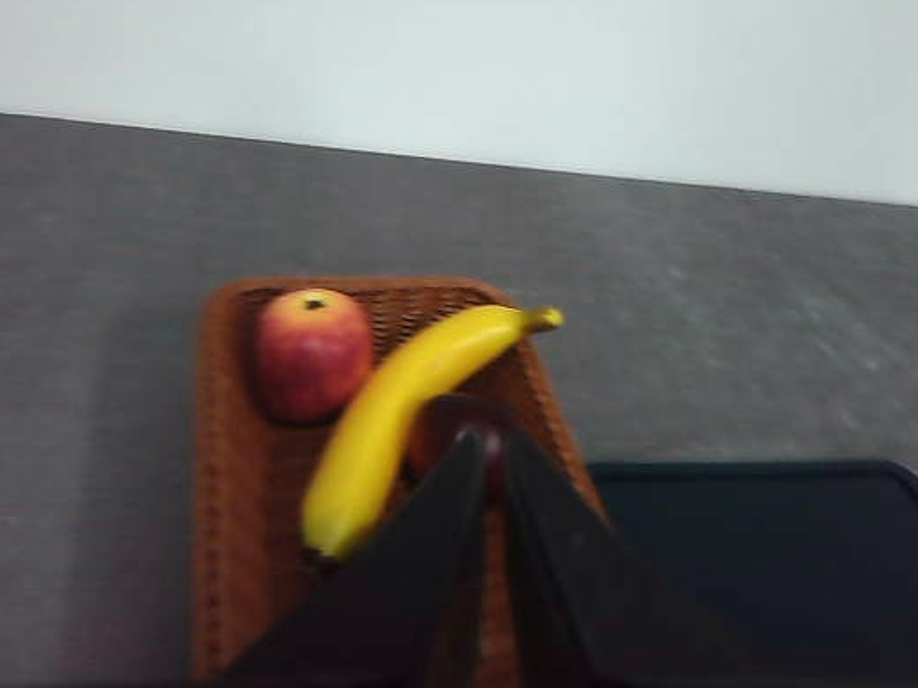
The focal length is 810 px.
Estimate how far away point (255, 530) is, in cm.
40.6
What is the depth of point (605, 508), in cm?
49.6
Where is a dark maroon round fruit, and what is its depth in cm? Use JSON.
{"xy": [448, 416], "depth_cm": 43.5}
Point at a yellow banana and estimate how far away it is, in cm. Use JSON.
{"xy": [357, 473], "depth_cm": 41.9}
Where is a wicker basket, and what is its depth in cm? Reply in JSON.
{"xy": [254, 460], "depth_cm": 43.8}
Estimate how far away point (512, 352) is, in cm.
50.7
